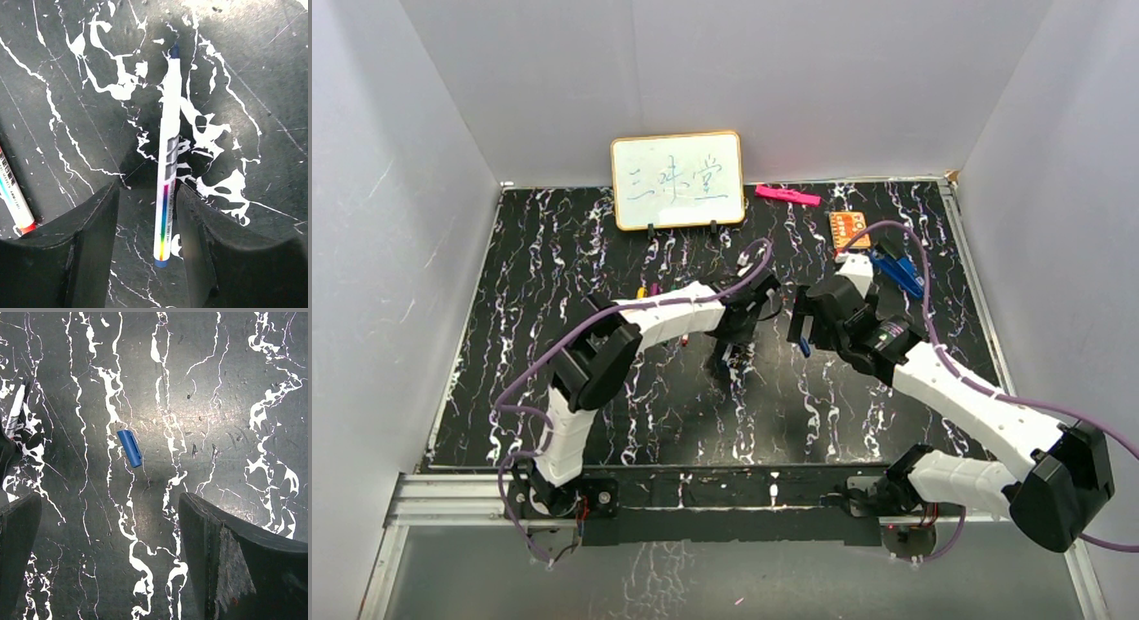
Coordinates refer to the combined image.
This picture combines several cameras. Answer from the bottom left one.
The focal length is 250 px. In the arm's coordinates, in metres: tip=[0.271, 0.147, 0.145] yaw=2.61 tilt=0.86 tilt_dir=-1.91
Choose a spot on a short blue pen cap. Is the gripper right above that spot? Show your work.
Short blue pen cap: pixel (128, 448)
Going straight down, the gripper lands at: (137, 478)
Error right in the image: about -0.008 m
Error up in the image: about 0.033 m
Image right, in the arm's axes = (cos(yaw), sin(yaw)) = (cos(2.61), sin(2.61)) = (-0.862, 0.507)
Image up, in the arm's axes = (-sin(yaw), cos(yaw)) = (-0.507, -0.862)
Move = error right * image right + error up * image up = -0.008 * (-0.862, 0.507) + 0.033 * (-0.507, -0.862) = (-0.010, -0.033) m
Goal = tip + move = (0.271, 0.147) + (-0.010, -0.033) = (0.261, 0.114) m
Length of the move = sqrt((-0.010)^2 + (-0.033)^2) = 0.034 m
Lined up (within 0.02 m)? 0.034 >= 0.02, so no
